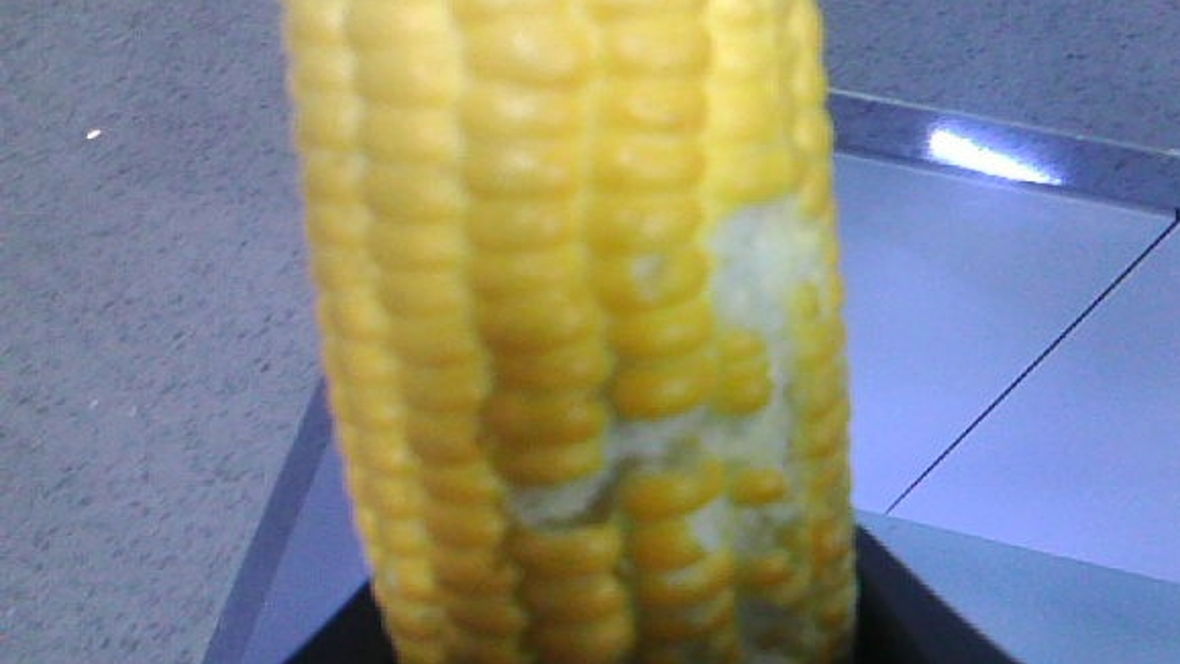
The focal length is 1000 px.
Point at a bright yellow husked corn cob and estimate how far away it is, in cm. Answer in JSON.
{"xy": [563, 123], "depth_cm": 7.2}
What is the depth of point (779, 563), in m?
0.085
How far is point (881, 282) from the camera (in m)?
0.670
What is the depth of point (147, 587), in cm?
39.2
